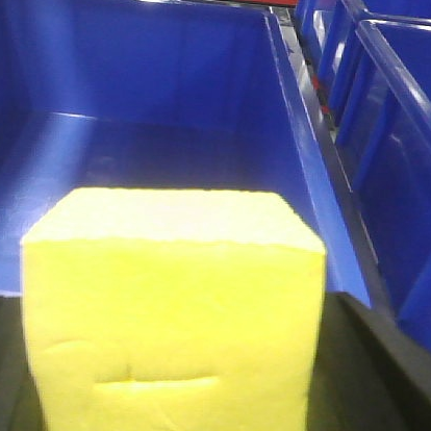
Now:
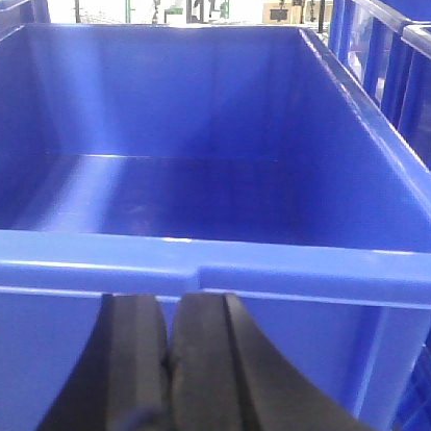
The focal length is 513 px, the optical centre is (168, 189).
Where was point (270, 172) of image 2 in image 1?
[226, 144]
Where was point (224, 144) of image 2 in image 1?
[186, 113]
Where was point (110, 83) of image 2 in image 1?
[82, 48]
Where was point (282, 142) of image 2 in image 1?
[240, 116]
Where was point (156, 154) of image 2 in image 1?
[123, 117]
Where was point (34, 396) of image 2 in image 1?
hidden
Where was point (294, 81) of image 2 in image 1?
[254, 64]
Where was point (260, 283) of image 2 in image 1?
hidden
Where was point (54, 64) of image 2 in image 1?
[28, 25]
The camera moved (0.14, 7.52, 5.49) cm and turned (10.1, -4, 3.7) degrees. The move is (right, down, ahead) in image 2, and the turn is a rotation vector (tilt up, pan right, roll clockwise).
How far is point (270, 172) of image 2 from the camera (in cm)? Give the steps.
In image 1: (226, 144)
Lens distortion: small
With the camera's turn undone = (226, 144) rotated by (-10.1, 4, -3.7) degrees = (263, 230)
Parallax in y = 230 − 172 = 58 px
Pixels from centre = 230 − 189 = 41 px
Depth = (focal length × move down − pixels from centre × move ahead) ÷ parallax = (513 × 7.52 − 41 × 5.49) ÷ 58 = (3857.76 − 225.09) ÷ 58 = 3632.67 ÷ 58 = 62.6 cm
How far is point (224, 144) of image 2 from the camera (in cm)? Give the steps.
In image 1: (186, 113)
Lens distortion: small
With the camera's turn undone = (186, 113) rotated by (-10.1, 4, -3.7) degrees = (220, 202)
Parallax in y = 202 − 144 = 58 px
Pixels from centre = 202 − 189 = 13 px
Depth = (focal length × move down − pixels from centre × move ahead) ÷ parallax = (513 × 7.52 − 13 × 5.49) ÷ 58 = (3857.76 − 71.37) ÷ 58 = 3786.39 ÷ 58 = 65.3 cm
